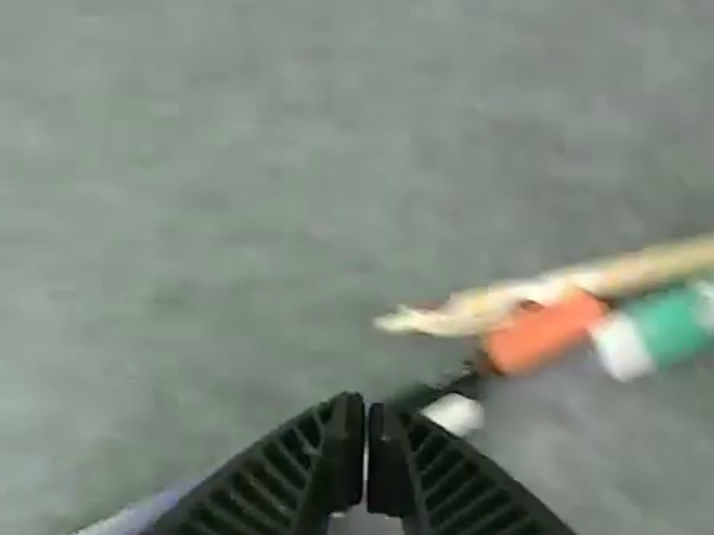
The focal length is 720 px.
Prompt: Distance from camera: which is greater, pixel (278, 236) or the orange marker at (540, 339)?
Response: pixel (278, 236)

